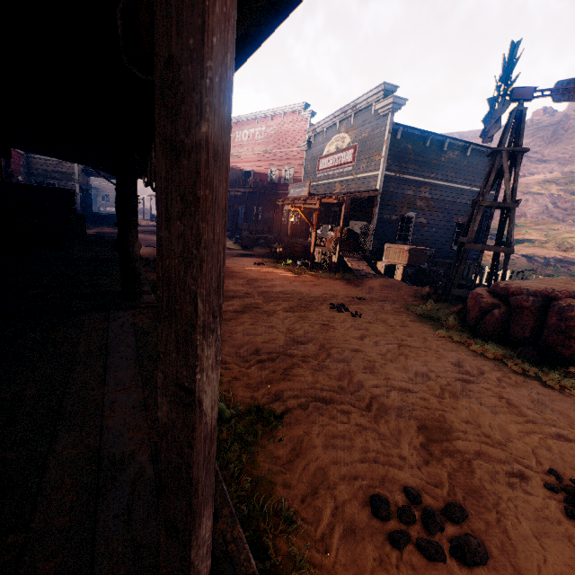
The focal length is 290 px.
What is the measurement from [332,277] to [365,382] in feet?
29.3

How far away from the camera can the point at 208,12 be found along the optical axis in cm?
67

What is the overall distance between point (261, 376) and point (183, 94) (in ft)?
14.2

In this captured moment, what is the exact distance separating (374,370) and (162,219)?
5.06 metres

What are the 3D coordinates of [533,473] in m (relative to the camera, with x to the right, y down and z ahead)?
(2.75, 2.08, 3.22)

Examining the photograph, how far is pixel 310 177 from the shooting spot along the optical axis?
21.4 metres

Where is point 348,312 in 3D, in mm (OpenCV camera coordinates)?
(1775, 723, 8414)

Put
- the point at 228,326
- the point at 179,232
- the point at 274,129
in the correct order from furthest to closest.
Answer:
the point at 274,129 → the point at 228,326 → the point at 179,232

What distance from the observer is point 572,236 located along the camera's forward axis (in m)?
32.3

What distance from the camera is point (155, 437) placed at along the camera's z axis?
1976mm

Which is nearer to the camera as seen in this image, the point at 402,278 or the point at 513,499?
the point at 513,499

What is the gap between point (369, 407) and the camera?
163 inches

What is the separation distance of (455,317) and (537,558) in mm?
6600

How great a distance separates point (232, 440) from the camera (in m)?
3.24

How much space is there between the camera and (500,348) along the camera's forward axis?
652 centimetres

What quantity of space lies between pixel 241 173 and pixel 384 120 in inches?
881

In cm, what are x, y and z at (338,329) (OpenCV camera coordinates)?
(124, 102, 700)

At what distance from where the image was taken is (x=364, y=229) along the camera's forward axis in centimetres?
1505

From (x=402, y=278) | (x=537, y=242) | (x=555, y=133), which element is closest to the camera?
(x=402, y=278)

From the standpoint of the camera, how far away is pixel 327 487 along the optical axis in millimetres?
2822

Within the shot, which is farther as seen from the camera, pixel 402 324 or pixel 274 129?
pixel 274 129

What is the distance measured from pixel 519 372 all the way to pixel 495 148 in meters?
7.45

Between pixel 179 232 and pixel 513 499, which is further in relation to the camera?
pixel 513 499
